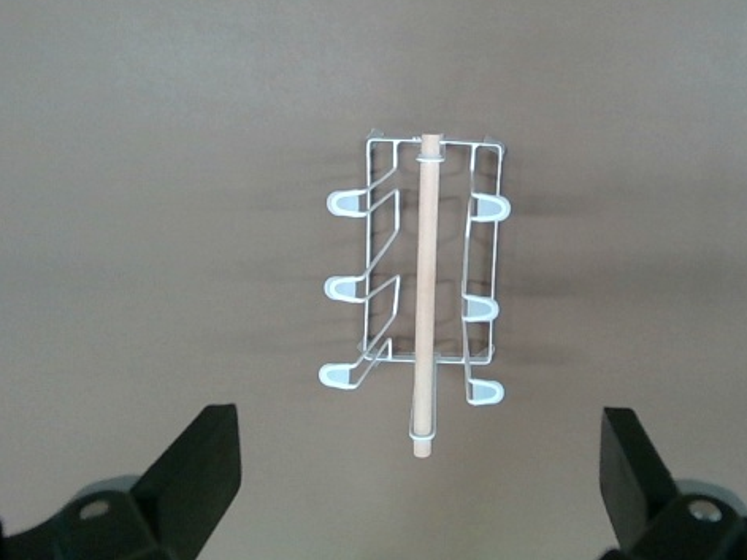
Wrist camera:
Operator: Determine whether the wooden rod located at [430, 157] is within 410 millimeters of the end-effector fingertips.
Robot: Yes
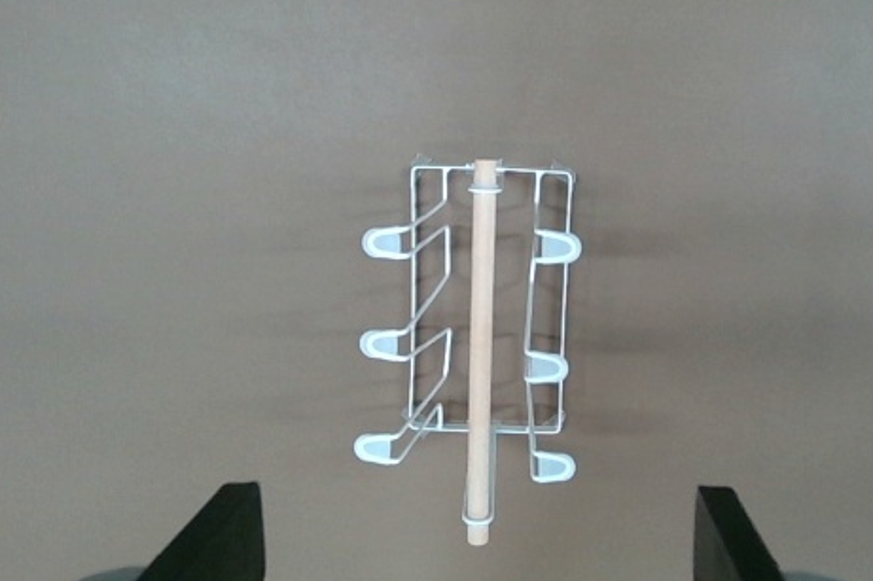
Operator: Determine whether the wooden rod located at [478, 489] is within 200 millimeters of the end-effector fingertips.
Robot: No
